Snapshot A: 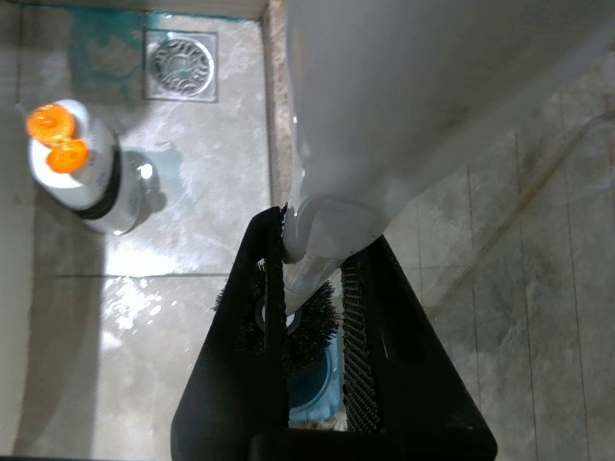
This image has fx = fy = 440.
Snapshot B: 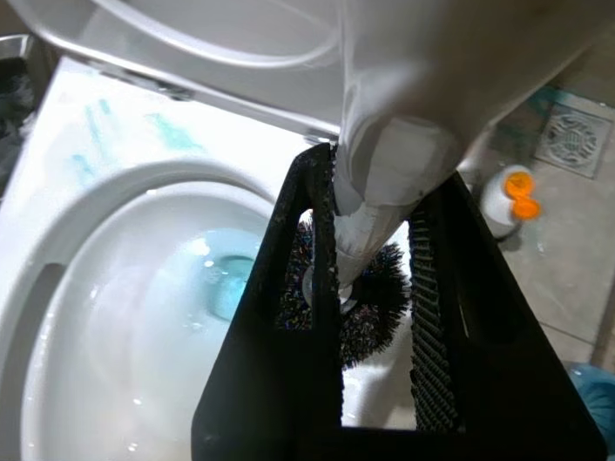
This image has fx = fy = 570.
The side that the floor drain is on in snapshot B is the right.
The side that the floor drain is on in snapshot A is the left.
